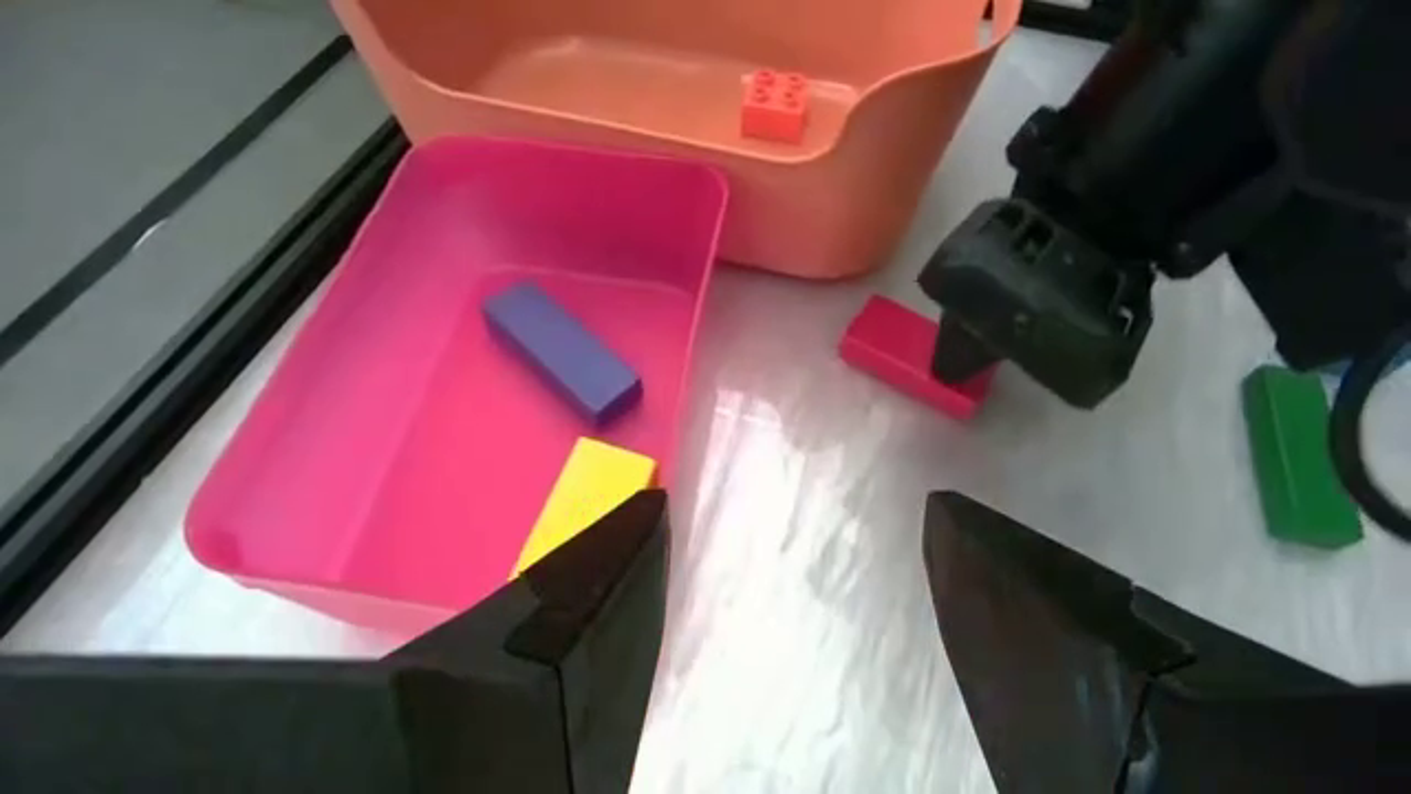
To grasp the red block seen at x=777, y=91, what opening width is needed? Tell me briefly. 3.2 centimetres
